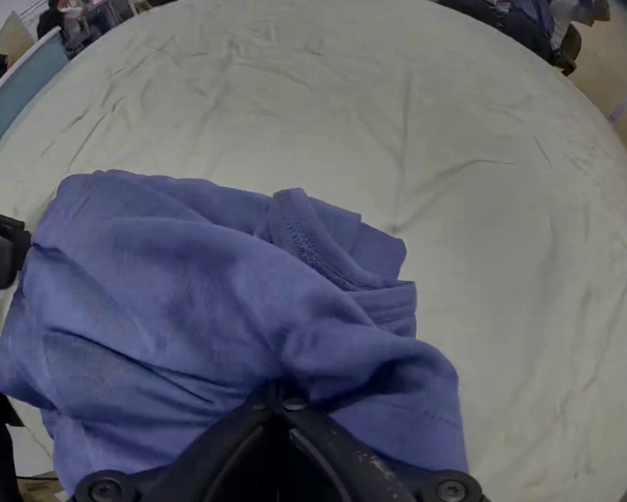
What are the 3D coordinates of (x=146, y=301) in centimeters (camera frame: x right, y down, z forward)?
(-7.6, 2.2, 9.5)

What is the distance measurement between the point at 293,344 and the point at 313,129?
0.143 meters

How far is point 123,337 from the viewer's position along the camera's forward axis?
9.2cm

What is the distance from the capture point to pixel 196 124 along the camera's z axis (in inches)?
6.85

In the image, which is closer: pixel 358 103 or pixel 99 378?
pixel 99 378

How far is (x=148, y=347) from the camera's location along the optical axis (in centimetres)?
9.3

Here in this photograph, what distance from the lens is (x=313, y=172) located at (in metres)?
0.151

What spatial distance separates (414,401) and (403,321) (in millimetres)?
38

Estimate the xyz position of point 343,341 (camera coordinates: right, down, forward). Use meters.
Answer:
(0.012, 0.035, 0.093)

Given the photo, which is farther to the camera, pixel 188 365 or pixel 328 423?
pixel 188 365

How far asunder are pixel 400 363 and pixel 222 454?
78 mm

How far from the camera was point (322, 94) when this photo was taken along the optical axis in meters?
0.186

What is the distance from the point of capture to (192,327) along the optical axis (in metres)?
0.097

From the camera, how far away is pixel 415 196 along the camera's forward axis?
0.146 m

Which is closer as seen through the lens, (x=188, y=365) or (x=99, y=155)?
(x=188, y=365)

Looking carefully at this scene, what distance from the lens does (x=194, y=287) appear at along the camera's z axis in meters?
0.100

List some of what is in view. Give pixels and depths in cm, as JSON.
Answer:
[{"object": "shirt", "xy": [178, 295], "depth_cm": 9.8}]

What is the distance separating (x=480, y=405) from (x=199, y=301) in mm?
153
